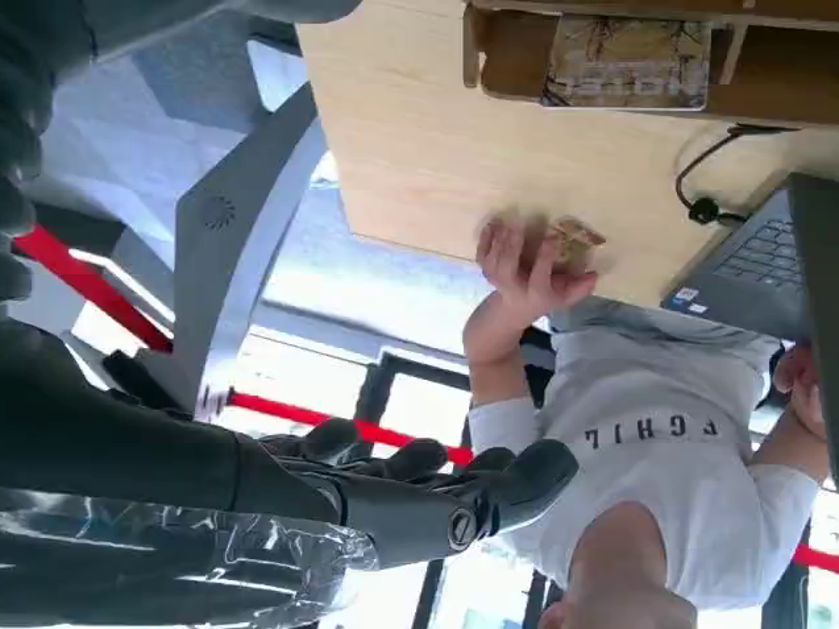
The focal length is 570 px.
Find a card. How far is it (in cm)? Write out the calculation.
Location: (630, 62)
Endpoints: (548, 60), (709, 66)
Apparent size = √((709 - 548)² + (66 - 60)²) = 161 px
Physical size ≈ 5.5 cm
Depth = focal length × physical size / apparent size = 570 × 5.5 / 161 = 19.5 cm
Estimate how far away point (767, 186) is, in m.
0.439
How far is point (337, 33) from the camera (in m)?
0.417
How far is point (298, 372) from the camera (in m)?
3.667
